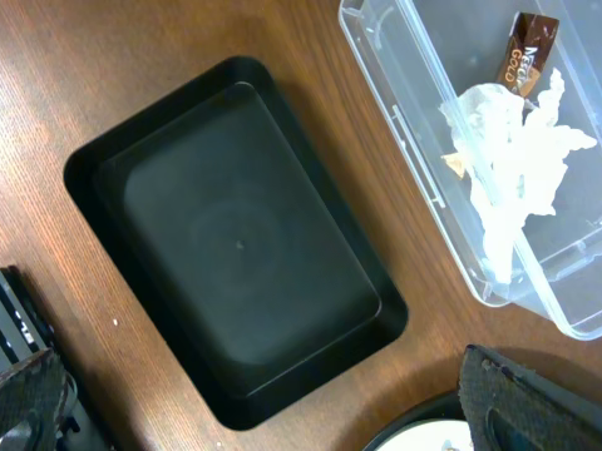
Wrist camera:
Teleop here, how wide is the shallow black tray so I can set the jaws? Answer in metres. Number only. 0.196
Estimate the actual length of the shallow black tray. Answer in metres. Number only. 0.281
